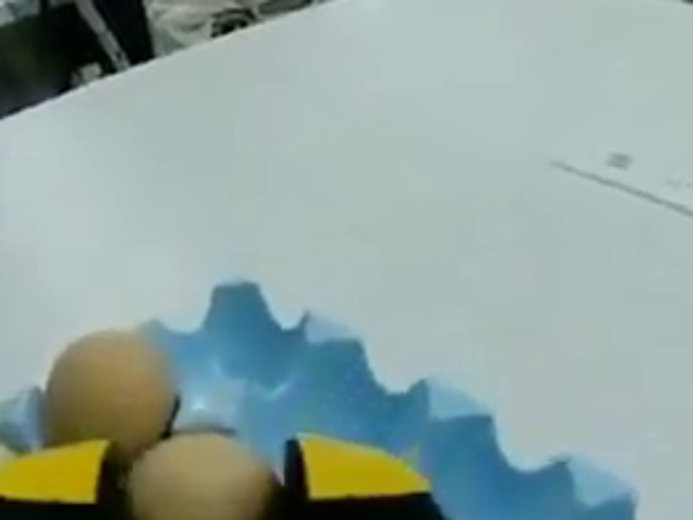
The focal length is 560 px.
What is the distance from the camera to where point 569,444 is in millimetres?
170

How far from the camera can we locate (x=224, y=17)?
74.23 inches

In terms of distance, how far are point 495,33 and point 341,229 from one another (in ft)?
1.252

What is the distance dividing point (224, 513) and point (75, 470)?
0.108ft

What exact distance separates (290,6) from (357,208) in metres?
1.972

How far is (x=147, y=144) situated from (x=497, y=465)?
0.335 meters

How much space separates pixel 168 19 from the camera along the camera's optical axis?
6.060ft

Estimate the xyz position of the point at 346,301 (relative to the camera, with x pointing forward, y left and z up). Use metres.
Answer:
(0.236, 0.000, -0.017)

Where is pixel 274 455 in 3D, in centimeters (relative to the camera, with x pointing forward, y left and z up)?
(14.5, 1.7, -5.3)

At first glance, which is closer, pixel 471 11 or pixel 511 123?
pixel 511 123

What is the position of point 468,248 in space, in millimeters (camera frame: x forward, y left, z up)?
(258, -58, 4)

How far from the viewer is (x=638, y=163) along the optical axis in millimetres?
310

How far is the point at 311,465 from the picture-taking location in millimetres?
102

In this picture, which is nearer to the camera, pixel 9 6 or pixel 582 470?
pixel 582 470

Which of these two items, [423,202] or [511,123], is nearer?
[423,202]

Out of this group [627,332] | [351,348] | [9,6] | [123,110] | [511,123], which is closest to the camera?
[351,348]

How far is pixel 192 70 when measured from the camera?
51.8cm

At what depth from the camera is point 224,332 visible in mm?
195

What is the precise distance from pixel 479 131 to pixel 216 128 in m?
0.188

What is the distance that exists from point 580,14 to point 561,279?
0.513 meters

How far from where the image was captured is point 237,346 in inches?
7.53

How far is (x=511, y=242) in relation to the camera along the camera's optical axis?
10.24 inches

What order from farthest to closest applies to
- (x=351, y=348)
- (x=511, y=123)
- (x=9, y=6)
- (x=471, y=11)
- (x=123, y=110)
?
(x=9, y=6), (x=471, y=11), (x=123, y=110), (x=511, y=123), (x=351, y=348)
